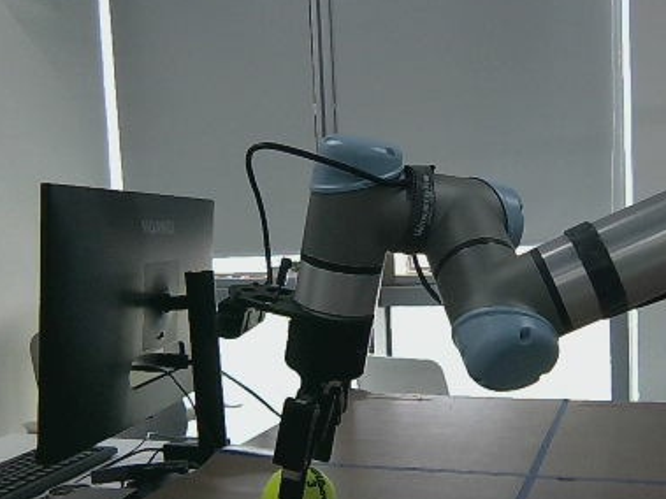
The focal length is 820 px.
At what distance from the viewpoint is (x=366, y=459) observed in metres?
0.99

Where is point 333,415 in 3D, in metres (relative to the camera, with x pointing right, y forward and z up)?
(0.000, 0.729, -0.149)

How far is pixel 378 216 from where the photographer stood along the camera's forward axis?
0.67 meters

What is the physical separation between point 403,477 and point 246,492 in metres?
0.17

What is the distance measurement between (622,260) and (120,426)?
0.73 metres

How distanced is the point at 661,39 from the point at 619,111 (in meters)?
0.23

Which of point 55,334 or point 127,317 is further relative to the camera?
point 127,317

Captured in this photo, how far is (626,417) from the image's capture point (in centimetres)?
111.9

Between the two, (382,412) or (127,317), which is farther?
(382,412)

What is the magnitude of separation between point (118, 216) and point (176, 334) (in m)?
0.25

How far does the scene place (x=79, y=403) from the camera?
98.8 cm

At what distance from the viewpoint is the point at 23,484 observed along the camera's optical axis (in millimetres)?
1264

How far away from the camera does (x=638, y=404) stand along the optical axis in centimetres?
118.5

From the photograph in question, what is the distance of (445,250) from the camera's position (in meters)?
0.67

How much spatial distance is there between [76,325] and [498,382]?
56.1 centimetres

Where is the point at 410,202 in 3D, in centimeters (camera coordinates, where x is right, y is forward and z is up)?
(6.5, 67.8, 3.9)

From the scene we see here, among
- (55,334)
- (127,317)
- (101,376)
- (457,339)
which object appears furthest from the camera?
(127,317)

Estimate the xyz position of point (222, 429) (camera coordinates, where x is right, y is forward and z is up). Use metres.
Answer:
(-0.156, 1.172, -0.256)

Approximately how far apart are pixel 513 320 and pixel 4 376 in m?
2.12

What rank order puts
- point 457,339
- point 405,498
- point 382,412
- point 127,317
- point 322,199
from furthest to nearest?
point 382,412
point 127,317
point 405,498
point 322,199
point 457,339

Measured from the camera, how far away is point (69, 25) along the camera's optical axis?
107.92 inches

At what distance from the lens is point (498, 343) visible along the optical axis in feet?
1.95

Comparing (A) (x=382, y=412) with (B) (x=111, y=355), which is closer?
(B) (x=111, y=355)
